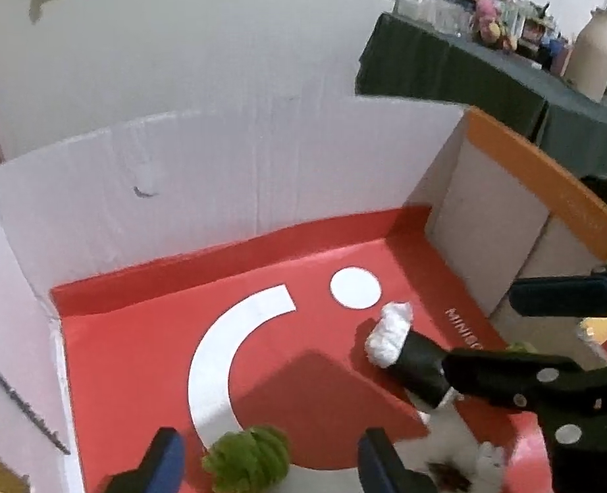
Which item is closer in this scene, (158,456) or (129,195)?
(158,456)

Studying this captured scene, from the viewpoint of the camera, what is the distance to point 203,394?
7.23 inches

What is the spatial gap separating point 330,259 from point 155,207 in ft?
0.39

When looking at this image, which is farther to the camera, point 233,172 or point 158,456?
point 233,172

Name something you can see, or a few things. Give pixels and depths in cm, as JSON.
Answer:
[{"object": "open cardboard box", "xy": [204, 193], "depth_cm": 20.5}, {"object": "dark-clothed table", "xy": [500, 81], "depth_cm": 76.3}, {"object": "green plush", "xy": [247, 463], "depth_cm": 13.9}]

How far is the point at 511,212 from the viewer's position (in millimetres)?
224

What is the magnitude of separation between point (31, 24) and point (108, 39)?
0.22 meters

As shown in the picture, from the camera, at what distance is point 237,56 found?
1.07 meters

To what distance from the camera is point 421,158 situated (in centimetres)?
25.0

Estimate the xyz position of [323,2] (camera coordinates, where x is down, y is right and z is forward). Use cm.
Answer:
(-72.5, 7.2, 103.4)

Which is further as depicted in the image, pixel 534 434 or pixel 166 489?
pixel 534 434

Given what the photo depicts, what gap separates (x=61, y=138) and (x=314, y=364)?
1.12 m

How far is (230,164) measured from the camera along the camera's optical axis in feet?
0.67

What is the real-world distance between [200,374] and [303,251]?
103 mm

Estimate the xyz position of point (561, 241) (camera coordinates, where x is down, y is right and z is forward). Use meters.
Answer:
(-0.010, 0.143, 0.193)

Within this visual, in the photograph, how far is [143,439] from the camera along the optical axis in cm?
16.1

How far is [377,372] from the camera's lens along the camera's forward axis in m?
0.21

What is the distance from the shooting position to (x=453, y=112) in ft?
0.77
